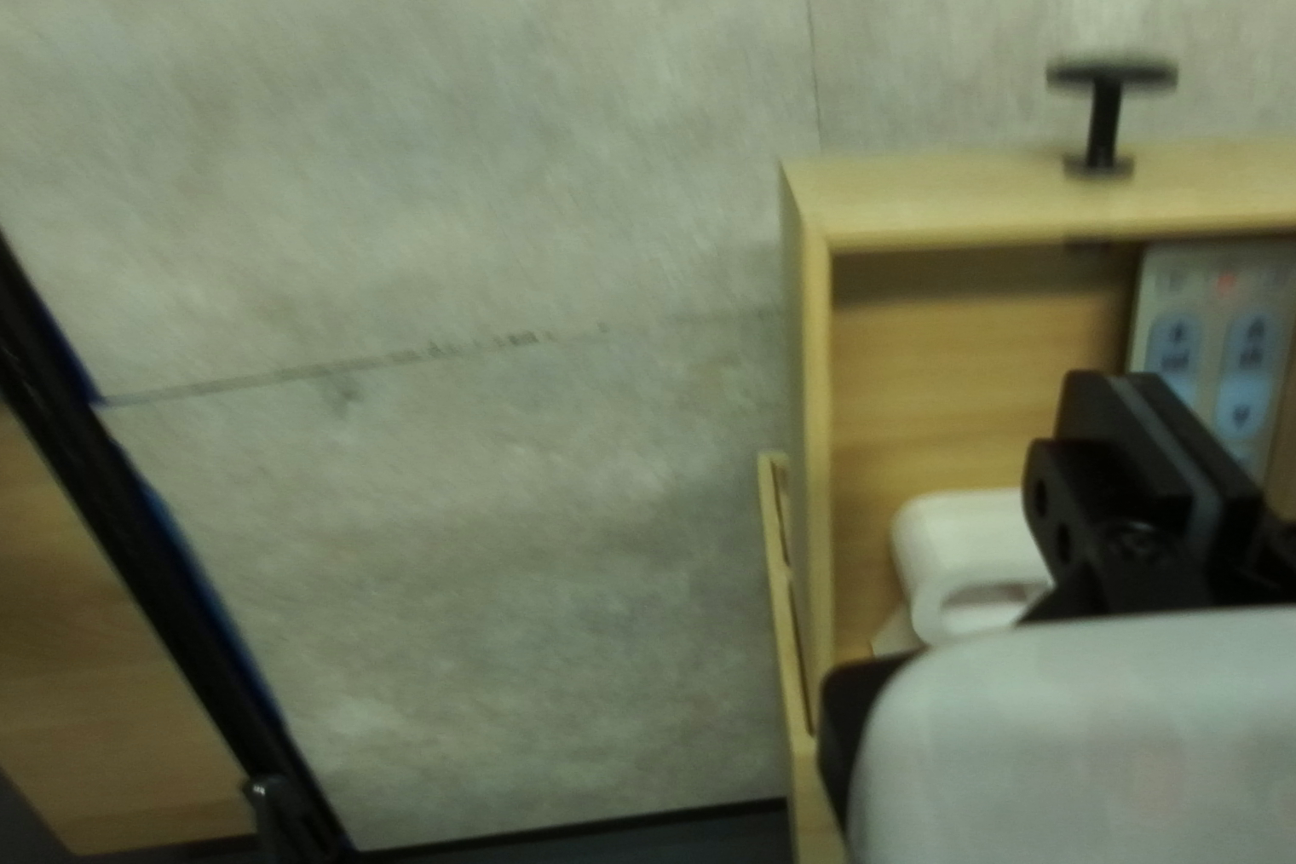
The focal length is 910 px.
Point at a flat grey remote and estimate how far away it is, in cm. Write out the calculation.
Position in the image: (1218, 328)
Edges: (1130, 329), (1287, 360)
Size in pixels = sqrt((1287 - 1130)^2 + (360 - 329)^2) = 160 px
Actual size ≈ 4.9 cm
Depth = focal length * actual size / size in pixels = 910 * 4.9 / 160 = 27.9 cm
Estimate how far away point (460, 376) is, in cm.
37.8
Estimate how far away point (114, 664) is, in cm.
45.1
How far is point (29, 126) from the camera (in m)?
0.319
